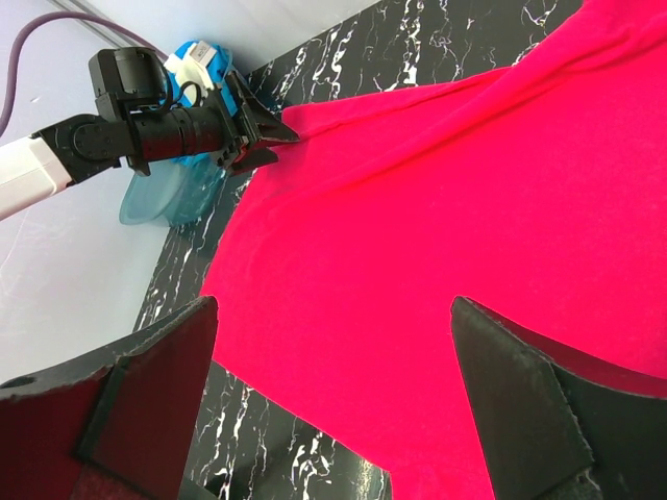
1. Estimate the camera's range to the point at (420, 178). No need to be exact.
Measured from the camera, the point at (420, 178) is 423 millimeters away.
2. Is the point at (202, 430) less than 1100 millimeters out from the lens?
yes
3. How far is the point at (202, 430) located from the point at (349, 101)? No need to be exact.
As the crow flies, the point at (202, 430) to the point at (349, 101) is 472 millimeters.
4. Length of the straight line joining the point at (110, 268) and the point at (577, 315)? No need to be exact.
The actual distance between the point at (110, 268) and the point at (577, 315) is close to 783 millimeters.
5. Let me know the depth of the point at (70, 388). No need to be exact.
The distance between the lens and the point at (70, 388) is 71 millimeters.
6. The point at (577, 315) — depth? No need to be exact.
The distance between the lens and the point at (577, 315) is 281 millimeters.
